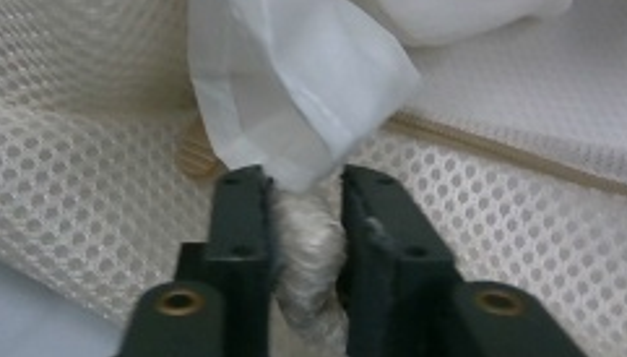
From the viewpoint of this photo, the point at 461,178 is 0.172 meters away.
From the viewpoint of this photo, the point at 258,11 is 0.090 meters away.
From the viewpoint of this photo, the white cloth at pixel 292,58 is 0.095 meters away.
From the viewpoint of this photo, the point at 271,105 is 0.103 meters away.
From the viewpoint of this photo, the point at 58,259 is 0.128 meters away.
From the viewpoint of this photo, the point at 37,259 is 0.127 meters away.
